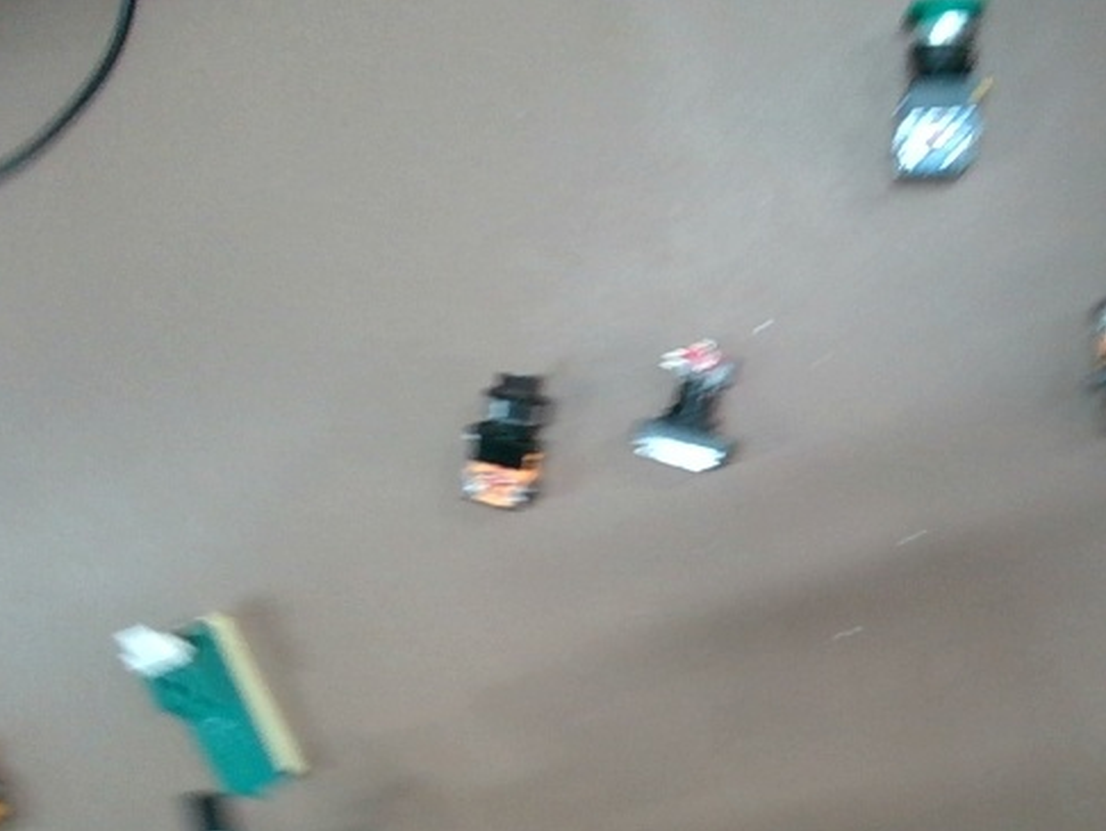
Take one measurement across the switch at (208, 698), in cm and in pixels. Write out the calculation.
Actual size: about 12.2 cm
Opposite edges: (174, 631), (257, 793)
Apparent size = sqrt((257 - 174)^2 + (793 - 631)^2) = 182 px
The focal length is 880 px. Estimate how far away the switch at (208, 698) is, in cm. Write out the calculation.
Distance = focal length * actual size / apparent size = 880 * 12.2 / 182 = 59.0 cm
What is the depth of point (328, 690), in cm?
59.6
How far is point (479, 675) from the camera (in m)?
0.57
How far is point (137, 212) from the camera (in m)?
0.54
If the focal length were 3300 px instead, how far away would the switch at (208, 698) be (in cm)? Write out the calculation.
Distance = focal length * actual size / apparent size = 3300 * 12.2 / 182 = 221.2 cm
